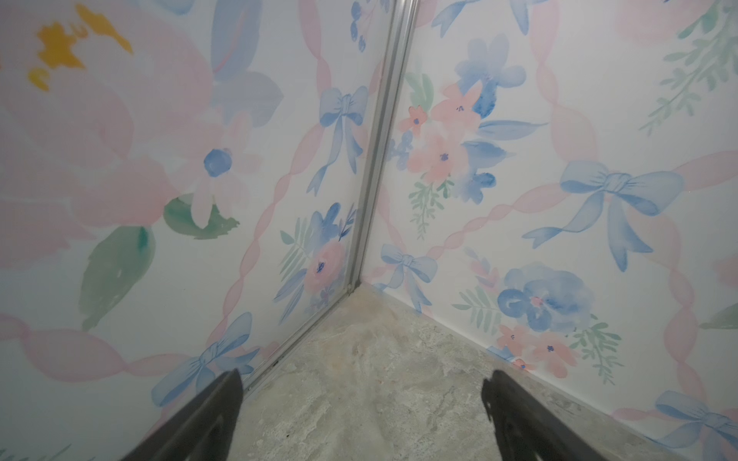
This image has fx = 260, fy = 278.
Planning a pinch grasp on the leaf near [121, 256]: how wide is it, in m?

Best guess: 0.044 m.

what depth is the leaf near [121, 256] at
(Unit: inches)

I'd say 8.6 in.

